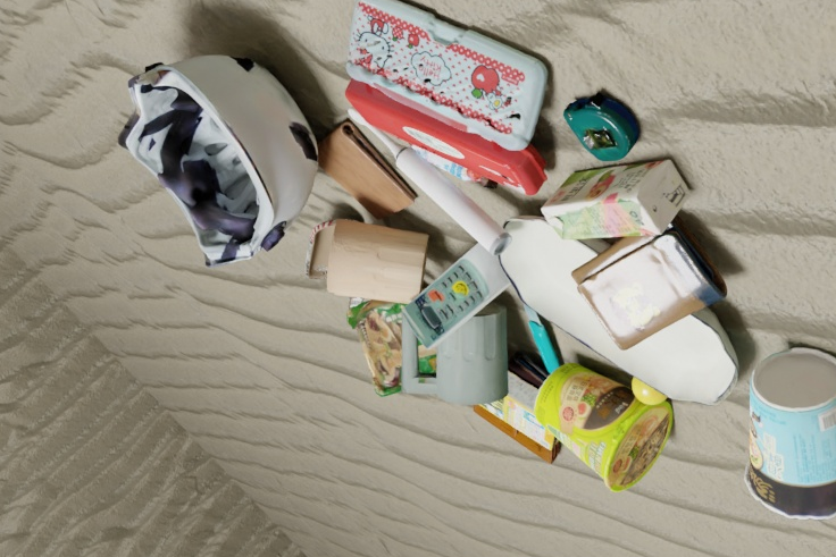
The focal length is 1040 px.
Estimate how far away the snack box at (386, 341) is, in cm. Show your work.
Edge pixels: (361, 299), (398, 393)
Actual size ≈ 12.6 cm
Apparent size = √((398 − 361)² + (393 − 299)²) = 101 px
Depth = focal length × actual size / apparent size = 1040 × 12.6 / 101 = 129.7 cm
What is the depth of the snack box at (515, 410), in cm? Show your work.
Edge pixels: (482, 404), (552, 449)
Actual size ≈ 10.1 cm
Apparent size = √((552 − 482)² + (449 − 404)²) = 83 px
Depth = focal length × actual size / apparent size = 1040 × 10.1 / 83 = 126.6 cm
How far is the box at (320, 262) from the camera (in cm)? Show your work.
Edge pixels: (324, 221), (352, 306)
Actual size ≈ 11.3 cm
Apparent size = √((352 − 324)² + (306 − 221)²) = 89 px
Depth = focal length × actual size / apparent size = 1040 × 11.3 / 89 = 132.0 cm
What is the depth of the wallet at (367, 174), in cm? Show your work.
Edge pixels: (326, 134), (398, 213)
Actual size ≈ 11.8 cm
Apparent size = √((398 − 326)² + (213 − 134)²) = 107 px
Depth = focal length × actual size / apparent size = 1040 × 11.8 / 107 = 114.7 cm
